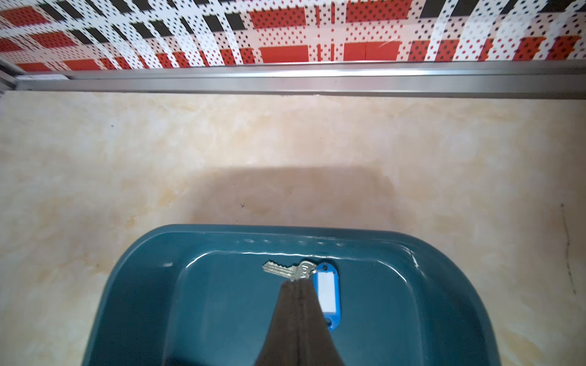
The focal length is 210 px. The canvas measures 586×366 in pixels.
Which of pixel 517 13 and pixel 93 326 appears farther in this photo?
pixel 517 13

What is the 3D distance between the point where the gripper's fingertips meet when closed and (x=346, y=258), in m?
0.099

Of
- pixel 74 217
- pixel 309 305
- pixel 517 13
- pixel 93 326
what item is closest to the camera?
pixel 309 305

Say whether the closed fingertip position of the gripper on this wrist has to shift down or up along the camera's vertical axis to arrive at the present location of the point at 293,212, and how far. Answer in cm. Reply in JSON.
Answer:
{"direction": "up", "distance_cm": 2.0}

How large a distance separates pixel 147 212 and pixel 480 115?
373 mm

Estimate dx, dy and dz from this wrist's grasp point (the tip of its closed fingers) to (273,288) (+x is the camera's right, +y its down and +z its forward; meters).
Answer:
(-0.020, 0.042, 0.093)

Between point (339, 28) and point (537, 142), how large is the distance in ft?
0.753

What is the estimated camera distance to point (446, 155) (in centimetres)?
20.0

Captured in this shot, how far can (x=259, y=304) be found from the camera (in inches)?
7.33

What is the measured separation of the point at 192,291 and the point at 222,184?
10.4cm

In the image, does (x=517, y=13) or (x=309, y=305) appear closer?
(x=309, y=305)

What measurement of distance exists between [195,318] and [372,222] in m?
0.187

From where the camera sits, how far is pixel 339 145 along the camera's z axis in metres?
0.223

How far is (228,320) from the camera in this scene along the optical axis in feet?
0.614

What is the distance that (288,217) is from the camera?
8.22 inches

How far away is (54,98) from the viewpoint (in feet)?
1.079

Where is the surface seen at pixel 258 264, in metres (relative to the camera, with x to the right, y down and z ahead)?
(-0.035, 0.075, 0.195)

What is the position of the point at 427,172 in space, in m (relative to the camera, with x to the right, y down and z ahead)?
(0.128, -0.007, 0.199)

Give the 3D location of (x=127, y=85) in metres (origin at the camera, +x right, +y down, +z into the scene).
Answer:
(-0.256, -0.134, 0.313)

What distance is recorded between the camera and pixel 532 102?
0.200 metres

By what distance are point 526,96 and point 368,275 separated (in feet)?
0.776

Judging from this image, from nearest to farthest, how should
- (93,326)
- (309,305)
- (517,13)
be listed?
(309,305)
(93,326)
(517,13)

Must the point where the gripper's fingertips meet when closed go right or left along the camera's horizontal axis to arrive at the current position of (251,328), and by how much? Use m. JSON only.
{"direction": "left", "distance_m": 0.040}

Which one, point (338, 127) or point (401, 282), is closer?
point (401, 282)

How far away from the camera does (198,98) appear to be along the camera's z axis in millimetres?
277

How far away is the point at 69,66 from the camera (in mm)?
367

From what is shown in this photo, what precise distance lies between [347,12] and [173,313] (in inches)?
13.67
